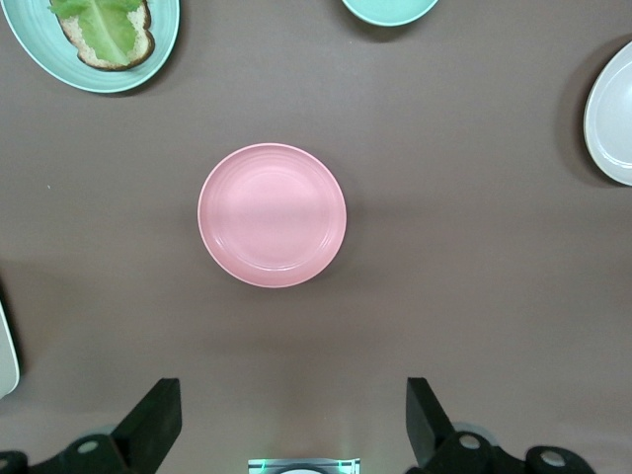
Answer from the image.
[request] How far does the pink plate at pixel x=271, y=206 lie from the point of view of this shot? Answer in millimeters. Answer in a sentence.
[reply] The depth of the pink plate at pixel x=271, y=206 is 534 mm.
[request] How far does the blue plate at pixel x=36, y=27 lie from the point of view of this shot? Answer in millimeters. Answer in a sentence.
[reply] The depth of the blue plate at pixel x=36, y=27 is 457 mm.
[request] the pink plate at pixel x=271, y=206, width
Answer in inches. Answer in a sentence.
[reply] In reality, the pink plate at pixel x=271, y=206 is 7.8 in wide.
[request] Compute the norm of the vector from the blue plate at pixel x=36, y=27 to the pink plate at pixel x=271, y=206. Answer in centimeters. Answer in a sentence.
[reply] In the real scene, the blue plate at pixel x=36, y=27 and the pink plate at pixel x=271, y=206 are separated by 35.2 cm, point to point.
